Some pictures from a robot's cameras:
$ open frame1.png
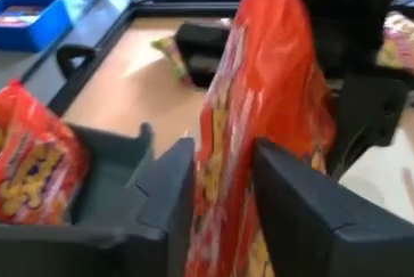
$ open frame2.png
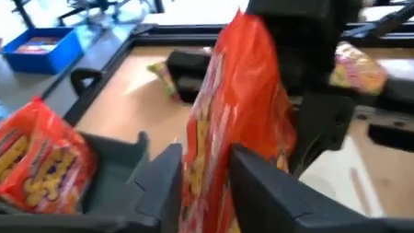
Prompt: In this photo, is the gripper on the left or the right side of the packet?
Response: right

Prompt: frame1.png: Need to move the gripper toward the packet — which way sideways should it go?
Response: left

